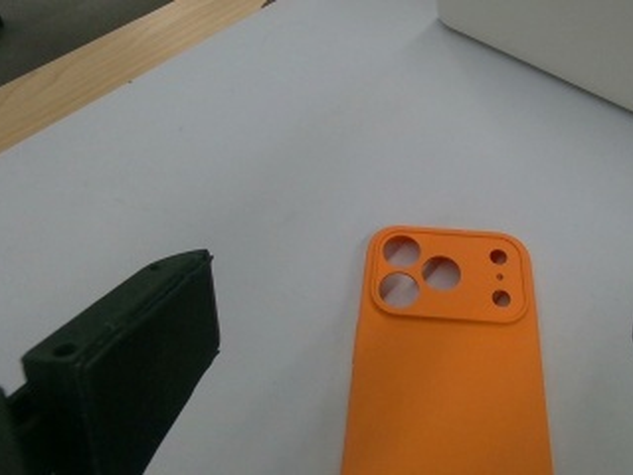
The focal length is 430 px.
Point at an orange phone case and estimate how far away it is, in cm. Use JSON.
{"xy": [448, 396], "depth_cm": 16.4}
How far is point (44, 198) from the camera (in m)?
0.230
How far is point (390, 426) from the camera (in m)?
0.159
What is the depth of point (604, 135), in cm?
25.0
